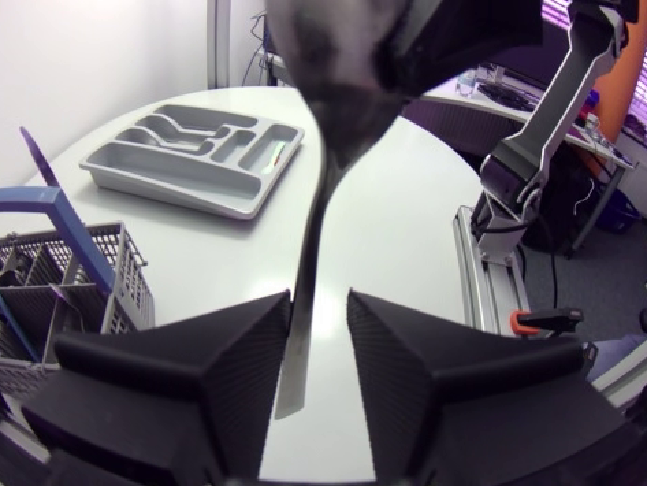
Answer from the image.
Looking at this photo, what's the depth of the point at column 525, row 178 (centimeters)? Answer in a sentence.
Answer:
In this image, the depth of the point at column 525, row 178 is roughly 30.8 centimeters.
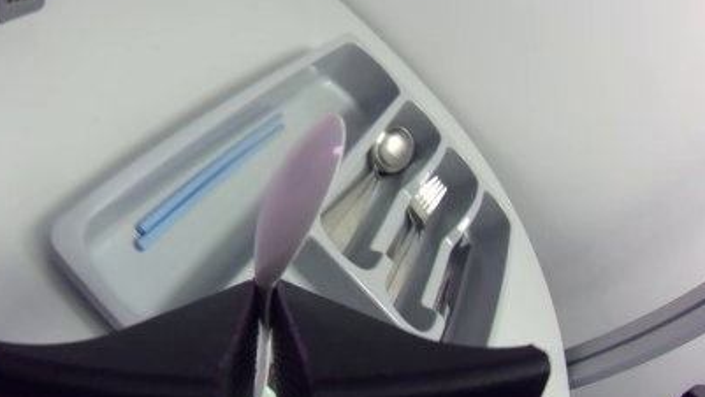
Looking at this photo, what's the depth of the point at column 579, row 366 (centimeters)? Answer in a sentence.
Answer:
In this image, the depth of the point at column 579, row 366 is roughly 53.3 centimeters.
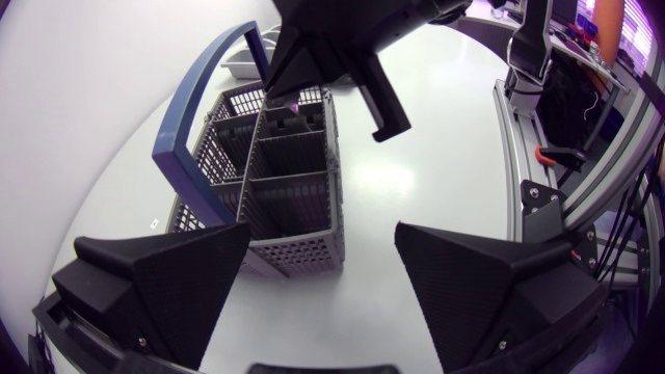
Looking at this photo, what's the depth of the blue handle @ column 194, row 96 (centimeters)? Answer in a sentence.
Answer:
In this image, the depth of the blue handle @ column 194, row 96 is roughly 11.4 centimeters.
